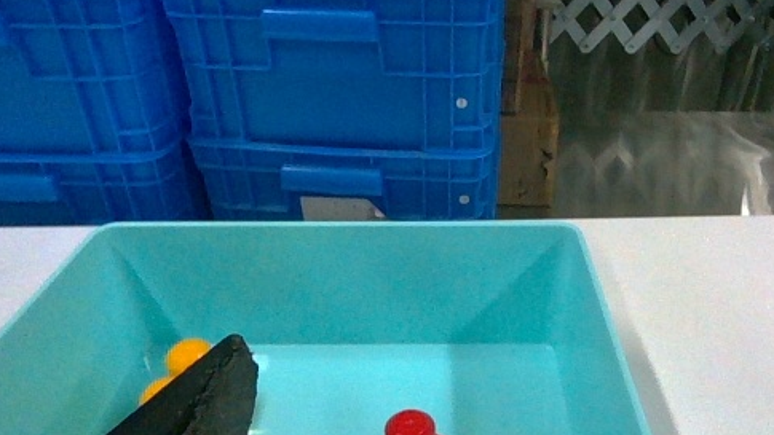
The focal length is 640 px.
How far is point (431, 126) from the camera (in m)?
0.633
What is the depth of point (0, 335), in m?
0.320
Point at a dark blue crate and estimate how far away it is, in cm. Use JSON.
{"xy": [345, 67], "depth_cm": 60.6}
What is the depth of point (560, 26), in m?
1.479
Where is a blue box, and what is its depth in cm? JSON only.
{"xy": [476, 325], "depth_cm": 45.2}
